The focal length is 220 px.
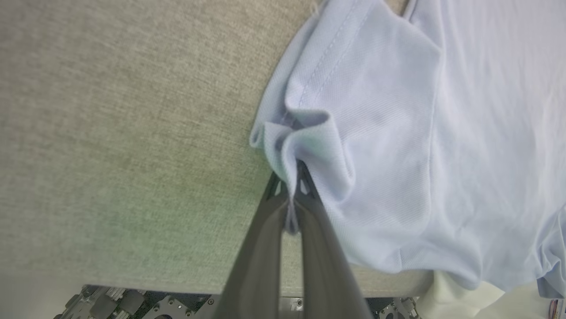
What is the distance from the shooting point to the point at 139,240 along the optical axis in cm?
9.6

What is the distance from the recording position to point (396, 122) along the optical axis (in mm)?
128

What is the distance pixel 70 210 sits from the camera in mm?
84

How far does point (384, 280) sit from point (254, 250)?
166mm

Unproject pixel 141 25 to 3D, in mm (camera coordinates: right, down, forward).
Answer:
(-54, -48, 81)

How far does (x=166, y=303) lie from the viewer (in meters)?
0.269

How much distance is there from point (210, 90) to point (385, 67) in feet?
0.315

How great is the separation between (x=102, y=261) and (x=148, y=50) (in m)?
0.094

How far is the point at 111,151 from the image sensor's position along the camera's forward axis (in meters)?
0.084

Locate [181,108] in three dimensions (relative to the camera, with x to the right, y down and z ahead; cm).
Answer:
(-4.2, -1.8, 9.1)

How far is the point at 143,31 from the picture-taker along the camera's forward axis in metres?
0.082

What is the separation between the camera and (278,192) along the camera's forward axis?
0.291 feet

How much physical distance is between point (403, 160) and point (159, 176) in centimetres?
13.5

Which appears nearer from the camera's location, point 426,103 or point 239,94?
point 239,94

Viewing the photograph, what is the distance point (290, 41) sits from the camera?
105 mm

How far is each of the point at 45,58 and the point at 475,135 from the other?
0.251m

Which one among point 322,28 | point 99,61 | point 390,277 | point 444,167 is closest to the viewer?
point 99,61

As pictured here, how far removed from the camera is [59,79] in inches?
2.93

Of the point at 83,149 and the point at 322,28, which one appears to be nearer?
the point at 83,149

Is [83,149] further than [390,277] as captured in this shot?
No

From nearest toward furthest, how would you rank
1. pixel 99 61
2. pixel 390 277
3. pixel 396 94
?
1. pixel 99 61
2. pixel 396 94
3. pixel 390 277

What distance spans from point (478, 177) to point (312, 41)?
0.174 metres

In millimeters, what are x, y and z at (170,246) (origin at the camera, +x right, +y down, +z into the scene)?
(-53, 45, 102)
